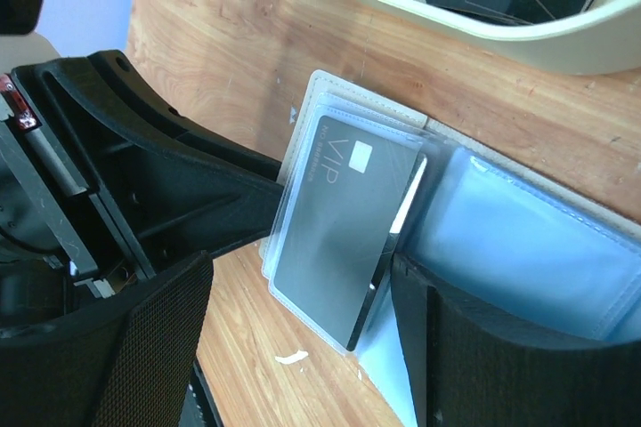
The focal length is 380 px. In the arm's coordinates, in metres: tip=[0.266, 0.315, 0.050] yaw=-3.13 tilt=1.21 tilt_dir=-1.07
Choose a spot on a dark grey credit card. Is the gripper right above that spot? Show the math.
Dark grey credit card: at (361, 166)
Going straight down, the gripper lands at: (335, 260)
Gap right in the image: about 0.017 m
Gap up in the image: about 0.037 m
Image right, in the arm's axes = (cos(yaw), sin(yaw)) = (cos(-3.13), sin(-3.13)) = (-1.000, -0.012)
Image up, in the arm's axes = (-sin(yaw), cos(yaw)) = (0.012, -1.000)
Move = gap right * image right + gap up * image up = 0.017 * (-1.000, -0.012) + 0.037 * (0.012, -1.000) = (-0.017, -0.037) m
Target = tip + move = (0.266, 0.315) + (-0.017, -0.037) = (0.249, 0.278) m
Length of the move = sqrt((-0.017)^2 + (-0.037)^2) = 0.041 m
Lined up (within 0.02 m)? 0.041 >= 0.02, so no
